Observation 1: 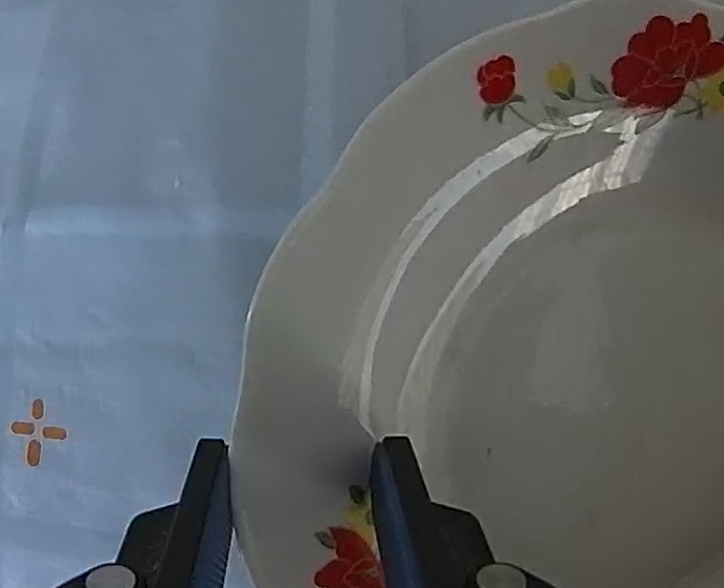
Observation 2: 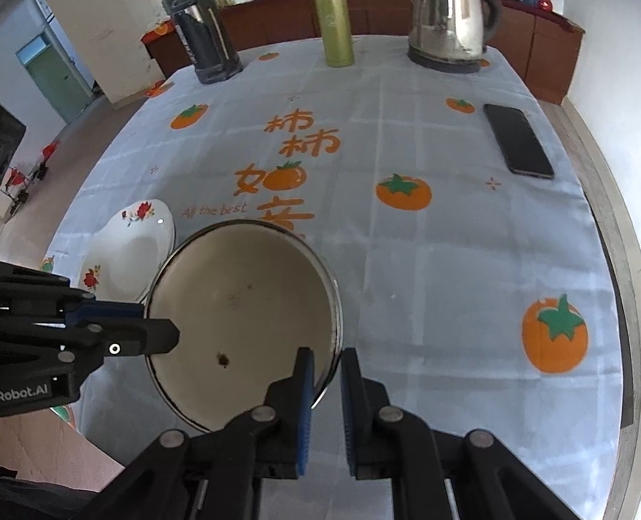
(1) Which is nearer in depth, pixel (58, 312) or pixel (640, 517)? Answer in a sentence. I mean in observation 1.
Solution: Pixel (640, 517) is closest.
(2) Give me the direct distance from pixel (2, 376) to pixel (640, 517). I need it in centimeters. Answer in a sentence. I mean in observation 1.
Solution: That's roughly 19.4 cm.
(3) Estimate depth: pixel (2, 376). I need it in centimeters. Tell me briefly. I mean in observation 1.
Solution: Roughly 18.9 cm from the viewpoint.
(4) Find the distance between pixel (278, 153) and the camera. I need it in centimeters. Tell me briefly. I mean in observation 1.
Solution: 20.8 cm.
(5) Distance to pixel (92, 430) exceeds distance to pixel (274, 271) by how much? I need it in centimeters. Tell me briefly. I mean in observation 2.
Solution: 8.9 cm, approximately.
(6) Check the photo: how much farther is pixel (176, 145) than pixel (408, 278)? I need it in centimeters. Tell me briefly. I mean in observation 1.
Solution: Something like 8.3 cm.
